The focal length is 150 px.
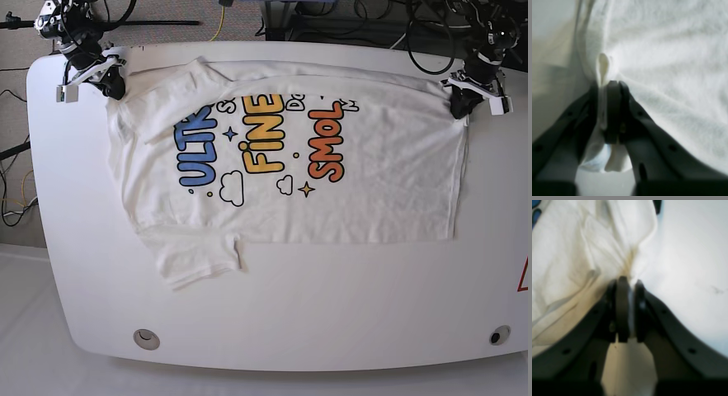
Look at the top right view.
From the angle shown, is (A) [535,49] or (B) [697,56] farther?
(B) [697,56]

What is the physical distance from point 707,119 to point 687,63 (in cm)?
6.4

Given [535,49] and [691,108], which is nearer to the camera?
[535,49]

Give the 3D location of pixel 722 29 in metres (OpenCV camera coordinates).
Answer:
(0.108, -0.080, 0.192)

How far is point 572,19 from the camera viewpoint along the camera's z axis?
5.25 inches

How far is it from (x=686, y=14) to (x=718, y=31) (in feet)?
0.151

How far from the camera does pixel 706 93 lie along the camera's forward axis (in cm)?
17.8

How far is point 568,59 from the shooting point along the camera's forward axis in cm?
13.0

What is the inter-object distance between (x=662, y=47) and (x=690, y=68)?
0.040 metres

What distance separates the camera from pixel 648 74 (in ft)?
0.474

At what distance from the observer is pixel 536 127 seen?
0.370 feet

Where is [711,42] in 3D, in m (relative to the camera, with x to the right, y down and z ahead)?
(0.091, -0.064, 0.185)

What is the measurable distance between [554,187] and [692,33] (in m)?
0.191

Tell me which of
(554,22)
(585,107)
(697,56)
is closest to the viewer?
(585,107)

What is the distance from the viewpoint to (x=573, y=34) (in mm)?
133

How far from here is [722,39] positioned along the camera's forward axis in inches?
7.53

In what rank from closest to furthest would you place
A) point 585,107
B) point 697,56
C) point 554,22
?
point 585,107
point 554,22
point 697,56

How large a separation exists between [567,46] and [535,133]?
0.083 meters

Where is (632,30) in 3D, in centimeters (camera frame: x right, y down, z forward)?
(0.2, -6.7, 15.1)

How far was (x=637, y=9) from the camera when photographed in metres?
0.154

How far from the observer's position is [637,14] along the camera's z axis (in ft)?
0.507

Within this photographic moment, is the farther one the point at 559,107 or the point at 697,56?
the point at 697,56

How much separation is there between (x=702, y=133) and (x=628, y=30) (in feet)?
0.441
